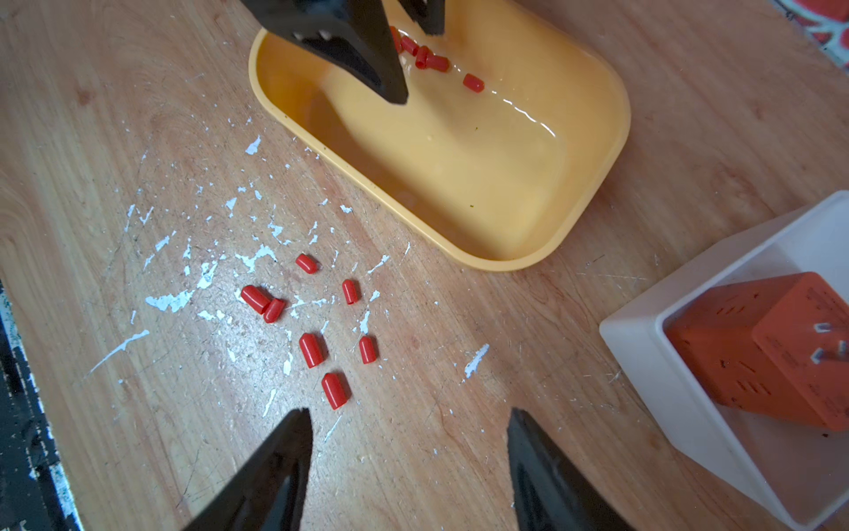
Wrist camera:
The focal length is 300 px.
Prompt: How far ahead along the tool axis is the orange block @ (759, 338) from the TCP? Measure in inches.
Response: Roughly 2.6 in ahead of the tips.

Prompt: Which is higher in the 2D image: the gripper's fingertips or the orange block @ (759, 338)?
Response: In the 2D image, the orange block @ (759, 338) appears higher than the gripper's fingertips.

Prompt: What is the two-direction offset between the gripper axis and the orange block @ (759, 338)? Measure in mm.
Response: Move the gripper 188 mm right and 21 mm down.

